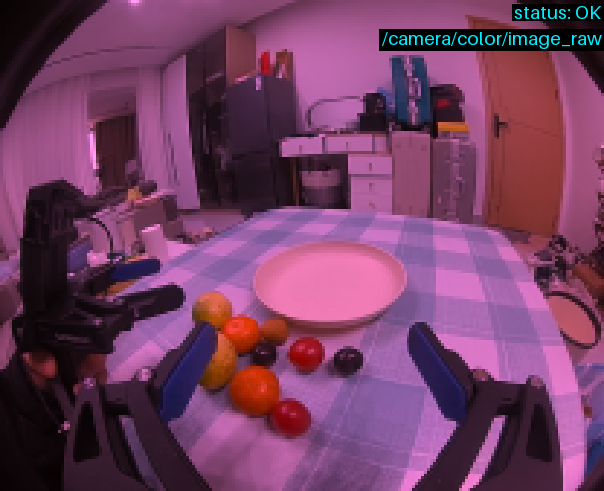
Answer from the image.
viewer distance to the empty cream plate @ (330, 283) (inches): 13.0
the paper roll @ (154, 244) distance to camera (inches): 24.6
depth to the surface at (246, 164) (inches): 86.6
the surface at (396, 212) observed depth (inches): 71.8
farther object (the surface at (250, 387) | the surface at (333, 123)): surface at (333, 123)
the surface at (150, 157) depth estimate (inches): 106.7
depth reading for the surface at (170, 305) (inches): 5.0
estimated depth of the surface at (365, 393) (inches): 6.9
